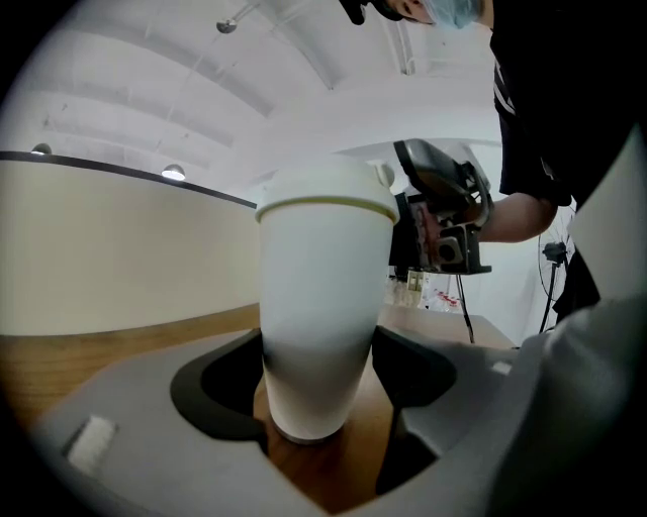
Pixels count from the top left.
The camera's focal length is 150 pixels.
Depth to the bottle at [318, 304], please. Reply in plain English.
The scene depth at the bottle at [318, 304] is 0.2 feet.
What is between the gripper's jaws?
A white lidded cup
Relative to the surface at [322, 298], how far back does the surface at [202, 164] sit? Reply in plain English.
Compared with the surface at [322, 298], the surface at [202, 164] is farther from the lens by 11.3 feet.
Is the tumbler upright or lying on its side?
It is standing upright, with a slight tilt in the view.
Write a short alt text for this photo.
A fisheye view from a gripper at a wooden table, with a person in dark clothes and a face mask standing to the right.
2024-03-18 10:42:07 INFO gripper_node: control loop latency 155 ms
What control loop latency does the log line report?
155 ms
